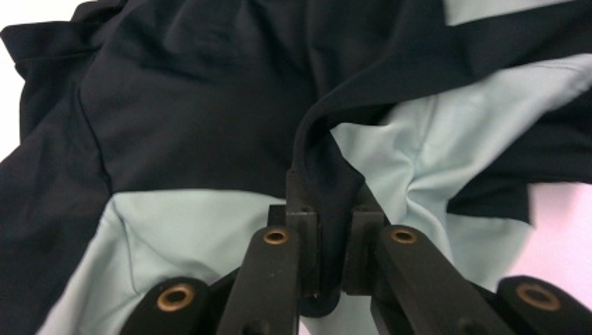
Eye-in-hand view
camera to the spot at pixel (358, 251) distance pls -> Around 7.9 centimetres.
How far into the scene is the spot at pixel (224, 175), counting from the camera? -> Around 16.9 centimetres.
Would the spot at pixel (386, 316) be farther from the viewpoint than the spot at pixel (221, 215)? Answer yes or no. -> No.
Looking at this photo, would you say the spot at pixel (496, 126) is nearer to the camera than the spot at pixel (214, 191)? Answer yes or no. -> Yes.
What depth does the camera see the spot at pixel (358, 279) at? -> Around 8.0 centimetres.
